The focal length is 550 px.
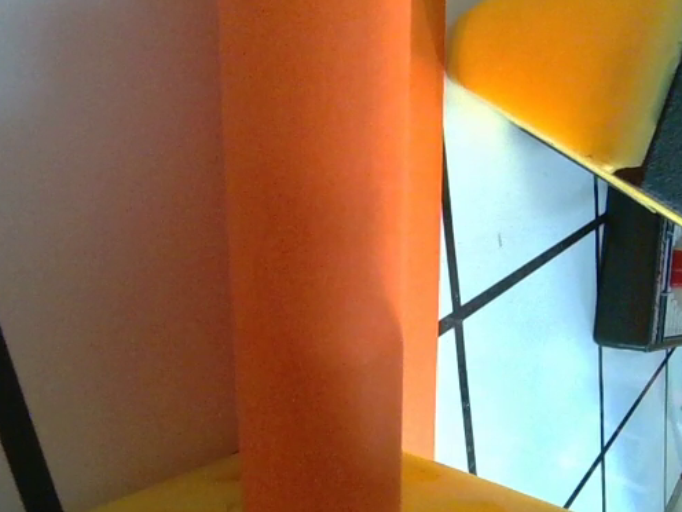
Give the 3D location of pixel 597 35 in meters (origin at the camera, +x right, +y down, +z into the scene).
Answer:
(0.040, -0.034, 0.087)

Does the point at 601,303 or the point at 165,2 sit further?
the point at 601,303

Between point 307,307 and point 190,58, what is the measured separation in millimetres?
51

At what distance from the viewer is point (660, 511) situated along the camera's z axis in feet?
1.06

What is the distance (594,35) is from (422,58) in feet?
0.12

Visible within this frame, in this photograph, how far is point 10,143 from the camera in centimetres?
6.2

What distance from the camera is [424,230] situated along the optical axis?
0.394 feet

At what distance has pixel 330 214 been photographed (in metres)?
0.04

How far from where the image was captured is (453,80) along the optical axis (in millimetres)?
121

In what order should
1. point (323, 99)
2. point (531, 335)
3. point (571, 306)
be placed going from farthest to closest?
1. point (571, 306)
2. point (531, 335)
3. point (323, 99)

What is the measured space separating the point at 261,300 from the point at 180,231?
0.04 m

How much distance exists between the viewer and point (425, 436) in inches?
5.17

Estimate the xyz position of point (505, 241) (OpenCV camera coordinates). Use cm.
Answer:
(4.6, -0.4, 15.6)

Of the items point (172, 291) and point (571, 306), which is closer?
point (172, 291)

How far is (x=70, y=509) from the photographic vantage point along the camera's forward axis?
0.229 ft

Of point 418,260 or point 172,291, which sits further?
point 418,260

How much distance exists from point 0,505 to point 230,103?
2.25 inches

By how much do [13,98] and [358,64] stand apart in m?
0.04

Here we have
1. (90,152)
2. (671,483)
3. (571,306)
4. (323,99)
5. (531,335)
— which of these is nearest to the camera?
(323,99)

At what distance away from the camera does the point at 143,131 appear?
0.245ft

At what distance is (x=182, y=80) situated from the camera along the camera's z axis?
7.9 centimetres

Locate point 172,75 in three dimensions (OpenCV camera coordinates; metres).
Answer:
(-0.024, -0.026, 0.077)
